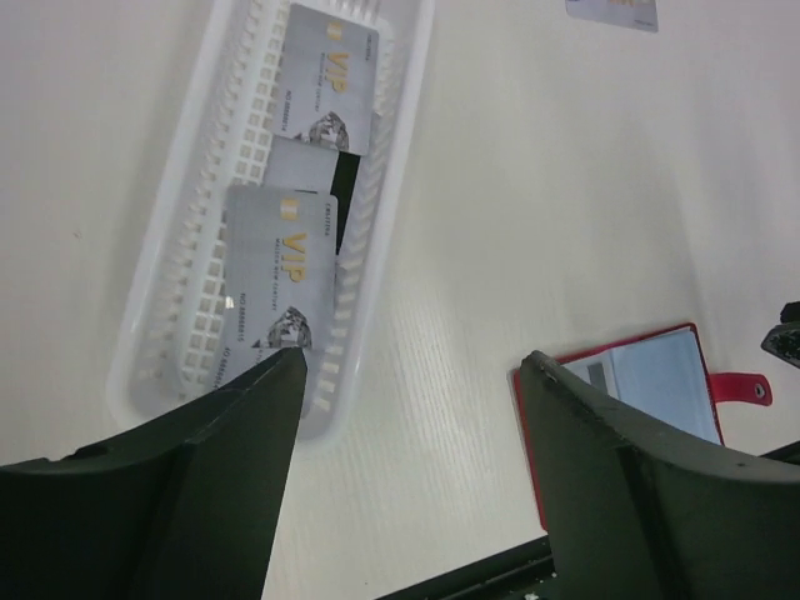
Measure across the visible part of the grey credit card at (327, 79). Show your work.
Physical size ≈ 5.4 cm
Edge pixels: (281, 73), (374, 85)
Size in pixels = √((374 - 281)² + (85 - 73)²) = 94 px
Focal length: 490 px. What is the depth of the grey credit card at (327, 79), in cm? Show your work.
Depth = focal length × physical size / size in pixels = 490 × 5.4 / 94 = 28.1 cm
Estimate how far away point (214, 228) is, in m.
0.257
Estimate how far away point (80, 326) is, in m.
0.234
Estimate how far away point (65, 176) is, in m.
0.238
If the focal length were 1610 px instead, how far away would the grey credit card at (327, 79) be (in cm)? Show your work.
Depth = focal length × physical size / size in pixels = 1610 × 5.4 / 94 = 92.5 cm
